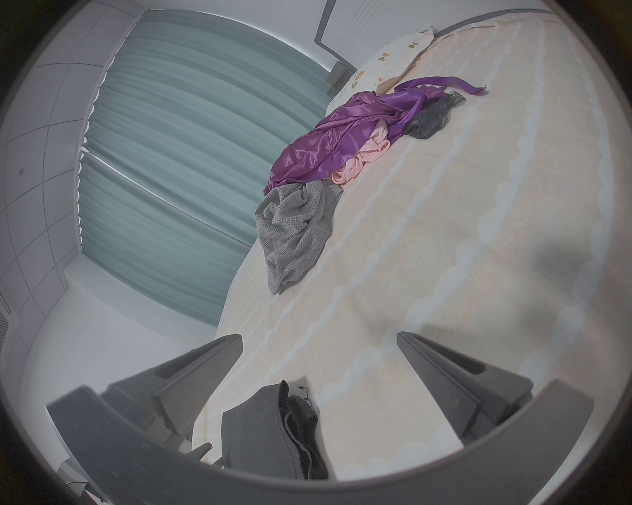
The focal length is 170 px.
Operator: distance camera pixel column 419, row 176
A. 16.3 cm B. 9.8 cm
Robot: A.
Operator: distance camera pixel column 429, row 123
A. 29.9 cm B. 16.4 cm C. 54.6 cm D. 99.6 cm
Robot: B.
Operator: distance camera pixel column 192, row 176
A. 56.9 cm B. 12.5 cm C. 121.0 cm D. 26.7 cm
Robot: C.
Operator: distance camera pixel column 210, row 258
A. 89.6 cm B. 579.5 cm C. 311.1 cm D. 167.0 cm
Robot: D.
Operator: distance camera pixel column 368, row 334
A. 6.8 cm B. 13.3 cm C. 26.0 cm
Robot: B.
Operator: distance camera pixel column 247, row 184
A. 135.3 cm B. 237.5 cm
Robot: A.
